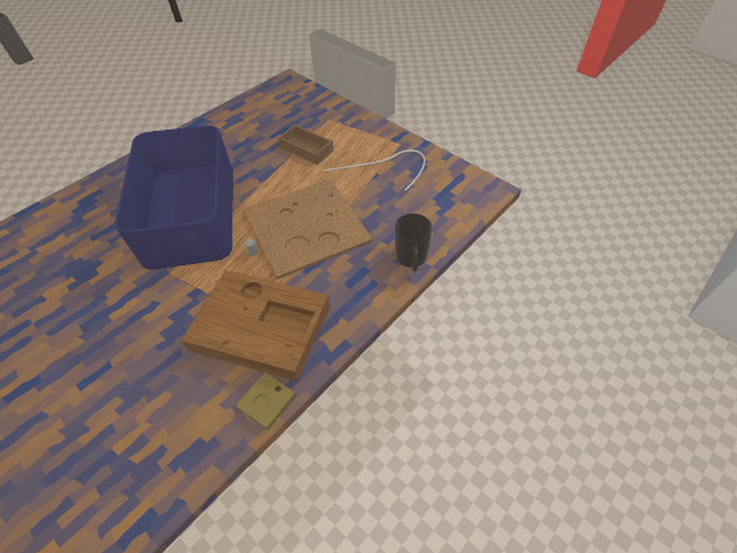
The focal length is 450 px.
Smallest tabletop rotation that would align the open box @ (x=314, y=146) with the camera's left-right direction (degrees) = 35
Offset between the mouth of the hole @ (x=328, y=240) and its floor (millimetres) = 6
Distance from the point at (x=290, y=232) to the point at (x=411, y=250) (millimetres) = 273
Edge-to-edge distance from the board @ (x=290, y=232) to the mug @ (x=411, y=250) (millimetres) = 55
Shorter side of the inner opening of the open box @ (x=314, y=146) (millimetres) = 55
